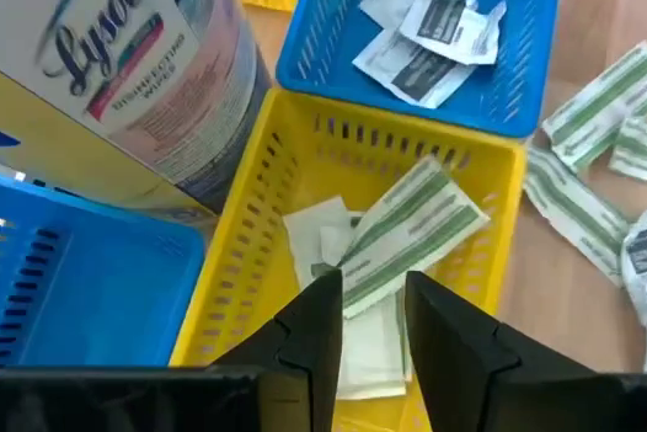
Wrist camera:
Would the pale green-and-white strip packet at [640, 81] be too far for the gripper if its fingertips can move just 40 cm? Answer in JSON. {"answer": false}
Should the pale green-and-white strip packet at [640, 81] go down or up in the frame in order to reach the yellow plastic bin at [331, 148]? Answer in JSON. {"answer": "down"}
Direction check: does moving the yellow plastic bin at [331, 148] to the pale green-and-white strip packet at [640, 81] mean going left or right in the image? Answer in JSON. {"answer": "right"}
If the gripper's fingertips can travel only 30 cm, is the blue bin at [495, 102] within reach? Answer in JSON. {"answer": true}
